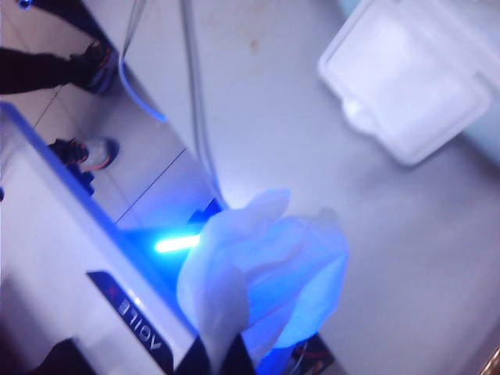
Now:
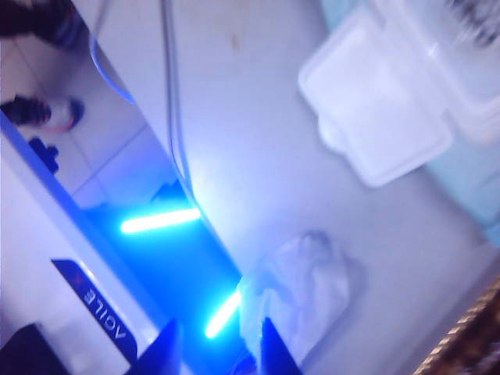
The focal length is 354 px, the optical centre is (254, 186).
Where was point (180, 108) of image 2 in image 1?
[206, 111]
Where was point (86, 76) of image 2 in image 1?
[120, 117]
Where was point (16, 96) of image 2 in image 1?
[56, 140]
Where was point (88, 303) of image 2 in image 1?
[123, 314]
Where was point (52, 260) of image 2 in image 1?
[87, 272]
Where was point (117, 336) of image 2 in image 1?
[152, 346]
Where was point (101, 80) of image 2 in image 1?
[135, 118]
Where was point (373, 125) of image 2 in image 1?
[400, 98]
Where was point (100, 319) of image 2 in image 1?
[135, 330]
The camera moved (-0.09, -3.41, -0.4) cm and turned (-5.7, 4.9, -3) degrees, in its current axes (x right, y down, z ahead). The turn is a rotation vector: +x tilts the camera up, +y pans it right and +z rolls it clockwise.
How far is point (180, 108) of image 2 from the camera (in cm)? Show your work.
Same point in image 1: (206, 111)
Lens distortion: small
Without the rotation = (206, 111) rotated by (5.7, -4.9, 3) degrees = (178, 68)
Parallax in y = 68 - 108 = -40 px
Pixels from centre = 68 - 186 = -118 px
Depth = (focal length * move down - pixels from centre * move ahead) / parallax = (354 * (-3.41) - (-118) * (-0.4)) / (-40) = (-1207.14 - 47.2) / (-40) = -1254.34 / (-40) = 31.4 cm
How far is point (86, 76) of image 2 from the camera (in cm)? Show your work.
Same point in image 1: (120, 117)
Lens distortion: small
Without the rotation = (120, 117) rotated by (5.7, -4.9, 3) degrees = (85, 68)
Parallax in y = 68 - 76 = -8 px, too small to triangulate
Depth by eye: about 127.6 cm
